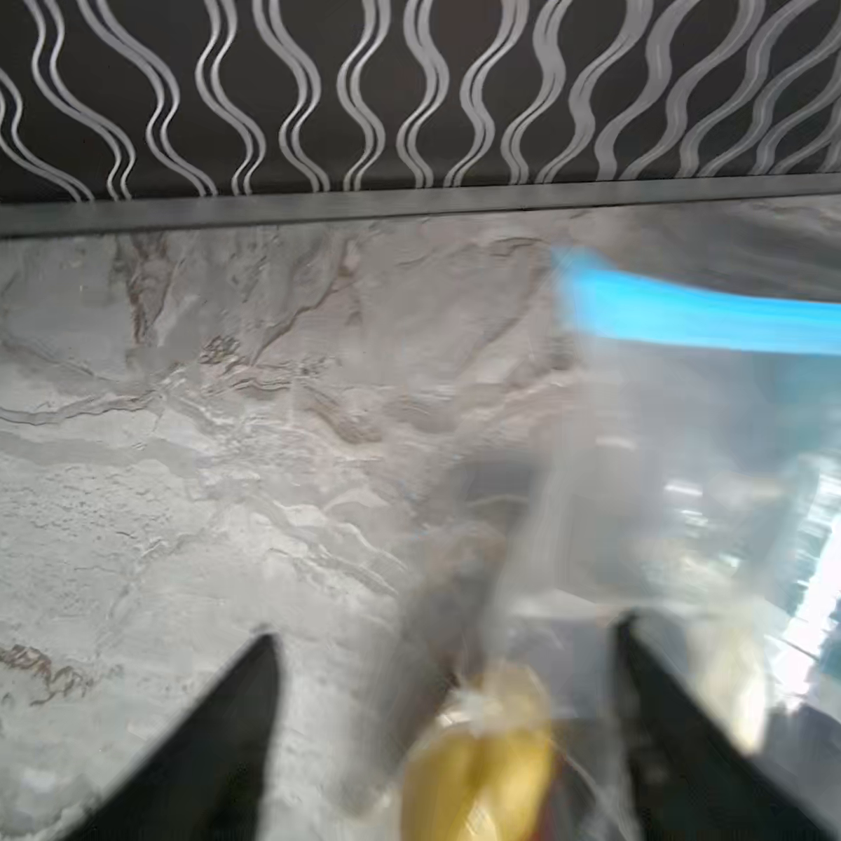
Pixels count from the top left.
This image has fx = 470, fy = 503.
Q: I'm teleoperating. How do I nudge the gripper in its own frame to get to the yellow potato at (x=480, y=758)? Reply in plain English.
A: Measured from the fingertips in the gripper frame, the yellow potato at (x=480, y=758) lies 1.5 cm to the right, 14.0 cm down and 5.6 cm forward.
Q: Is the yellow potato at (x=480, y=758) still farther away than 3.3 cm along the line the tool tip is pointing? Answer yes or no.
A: Yes
